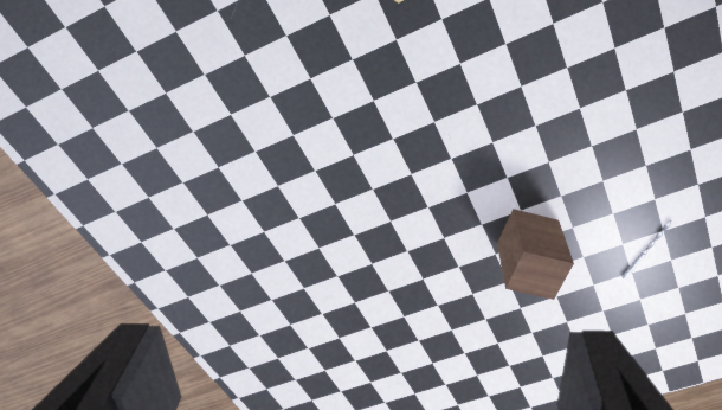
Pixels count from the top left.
The actual distance between the block at (534, 255) and the point at (635, 314) is close to 13.2 cm.
Out of the block at (534, 255) and the point at (635, 314), the one further from the camera is the point at (635, 314).
The distance from the camera to the point at (548, 158) is 37.0 cm.
